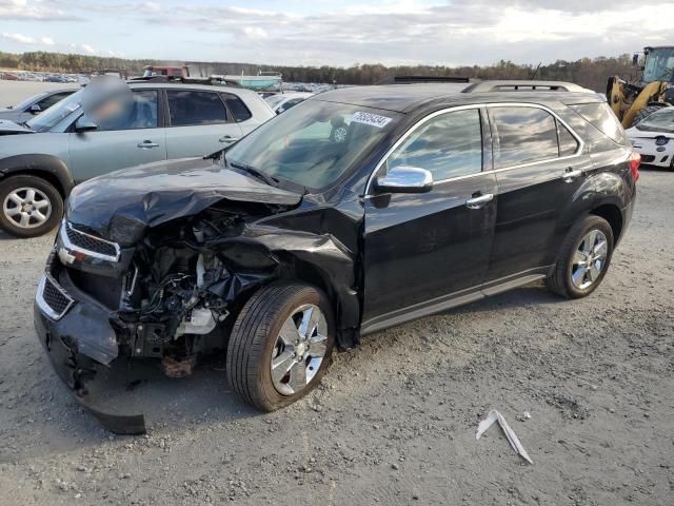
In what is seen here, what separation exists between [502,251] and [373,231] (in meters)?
1.29

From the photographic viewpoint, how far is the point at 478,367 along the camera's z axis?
12.9ft

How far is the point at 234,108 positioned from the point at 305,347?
198 inches

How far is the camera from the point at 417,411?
11.1 feet

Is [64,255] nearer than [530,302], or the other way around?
[64,255]

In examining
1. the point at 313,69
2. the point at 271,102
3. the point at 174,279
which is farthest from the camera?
the point at 313,69

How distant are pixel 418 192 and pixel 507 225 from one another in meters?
1.04

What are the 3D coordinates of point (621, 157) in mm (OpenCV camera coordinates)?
(2556, -855, 5031)

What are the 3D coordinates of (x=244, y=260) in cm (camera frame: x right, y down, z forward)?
(-52, 4, 316)

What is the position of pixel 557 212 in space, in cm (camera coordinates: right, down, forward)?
(178, -33, 454)

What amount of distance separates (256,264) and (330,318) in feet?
1.98

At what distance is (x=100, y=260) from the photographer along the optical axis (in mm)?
3076

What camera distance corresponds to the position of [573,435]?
3213 mm

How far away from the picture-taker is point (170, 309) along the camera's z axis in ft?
10.2

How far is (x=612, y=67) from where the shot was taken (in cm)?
2708

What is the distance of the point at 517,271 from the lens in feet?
14.8

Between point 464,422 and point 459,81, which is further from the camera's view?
point 459,81

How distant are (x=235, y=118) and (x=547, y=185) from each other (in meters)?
4.53

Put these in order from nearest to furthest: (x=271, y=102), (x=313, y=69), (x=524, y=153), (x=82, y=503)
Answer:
(x=82, y=503), (x=524, y=153), (x=271, y=102), (x=313, y=69)

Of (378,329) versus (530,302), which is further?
(530,302)

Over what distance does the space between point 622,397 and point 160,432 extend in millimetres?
2870

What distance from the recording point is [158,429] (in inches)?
124

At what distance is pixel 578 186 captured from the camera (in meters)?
4.64
